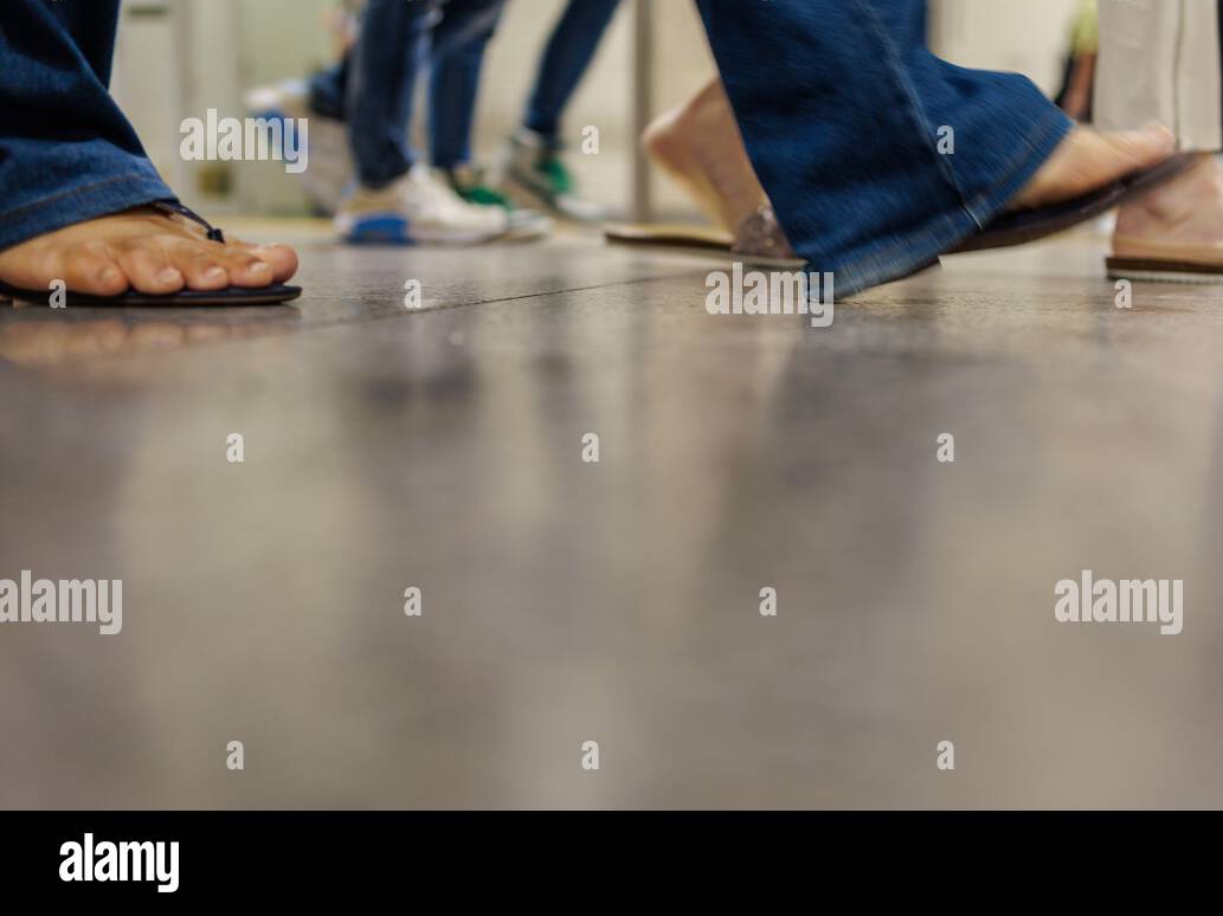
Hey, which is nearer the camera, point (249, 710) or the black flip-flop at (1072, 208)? Measured from the camera, the closer of point (249, 710) and the black flip-flop at (1072, 208) is point (249, 710).
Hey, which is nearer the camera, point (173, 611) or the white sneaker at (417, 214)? Measured from the camera, the closer of point (173, 611) and the white sneaker at (417, 214) is point (173, 611).
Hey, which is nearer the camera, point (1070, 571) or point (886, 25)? Measured from the camera, the closer of point (1070, 571) and point (886, 25) is point (1070, 571).
